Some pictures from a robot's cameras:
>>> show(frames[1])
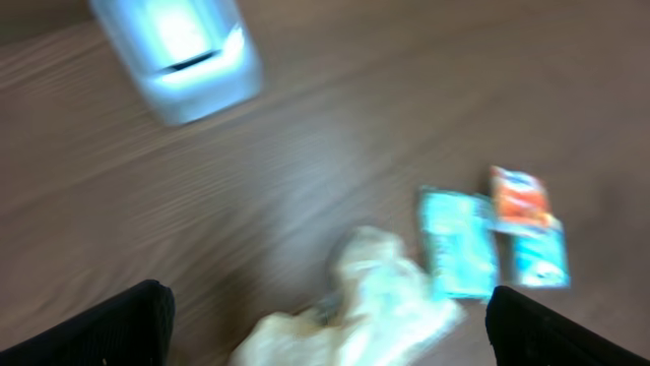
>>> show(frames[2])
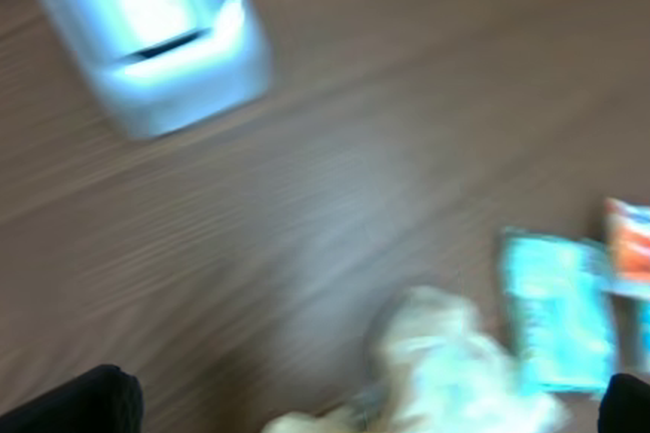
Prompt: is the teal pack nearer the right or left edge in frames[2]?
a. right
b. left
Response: a.

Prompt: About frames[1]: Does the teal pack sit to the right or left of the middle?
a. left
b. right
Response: b.

